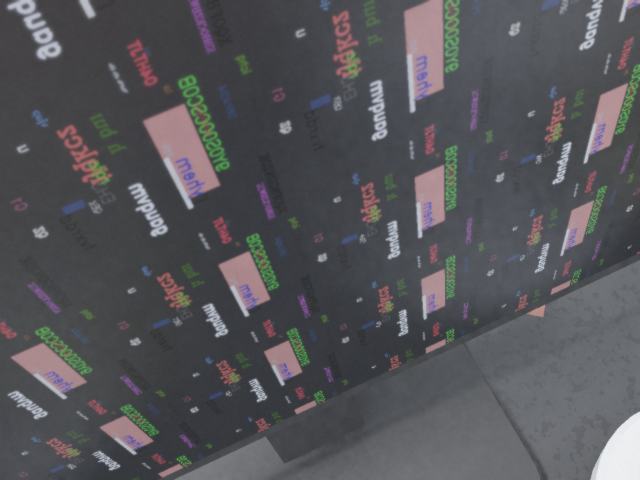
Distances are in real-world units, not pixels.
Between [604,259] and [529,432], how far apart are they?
132 mm

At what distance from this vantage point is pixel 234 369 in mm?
314

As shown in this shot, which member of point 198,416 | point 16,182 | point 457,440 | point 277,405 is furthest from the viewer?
point 457,440

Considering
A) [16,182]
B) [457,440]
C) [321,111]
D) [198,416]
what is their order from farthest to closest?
1. [457,440]
2. [198,416]
3. [321,111]
4. [16,182]

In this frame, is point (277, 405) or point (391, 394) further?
point (391, 394)

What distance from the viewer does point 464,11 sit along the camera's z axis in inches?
8.04

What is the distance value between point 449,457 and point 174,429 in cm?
18.8

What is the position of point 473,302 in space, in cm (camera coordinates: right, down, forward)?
(7.4, 3.0, 36.0)

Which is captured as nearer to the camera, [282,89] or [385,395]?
[282,89]

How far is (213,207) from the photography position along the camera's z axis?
0.741 feet

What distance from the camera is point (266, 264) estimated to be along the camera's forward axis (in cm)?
26.2

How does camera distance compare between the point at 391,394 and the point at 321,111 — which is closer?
the point at 321,111

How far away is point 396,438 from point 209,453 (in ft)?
0.44

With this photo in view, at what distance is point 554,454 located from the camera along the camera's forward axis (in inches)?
17.71

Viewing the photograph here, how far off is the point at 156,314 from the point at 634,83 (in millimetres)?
189

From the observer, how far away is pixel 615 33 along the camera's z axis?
0.24 m

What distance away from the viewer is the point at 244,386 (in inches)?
12.99

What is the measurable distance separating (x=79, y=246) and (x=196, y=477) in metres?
0.29

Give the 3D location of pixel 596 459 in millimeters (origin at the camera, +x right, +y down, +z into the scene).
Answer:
(165, 131, 445)

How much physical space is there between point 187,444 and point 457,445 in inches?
7.00

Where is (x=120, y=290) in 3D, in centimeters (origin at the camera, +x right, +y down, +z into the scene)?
(-6.4, 1.6, 23.9)

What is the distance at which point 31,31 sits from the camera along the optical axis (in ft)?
0.52

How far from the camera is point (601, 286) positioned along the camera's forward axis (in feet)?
1.65
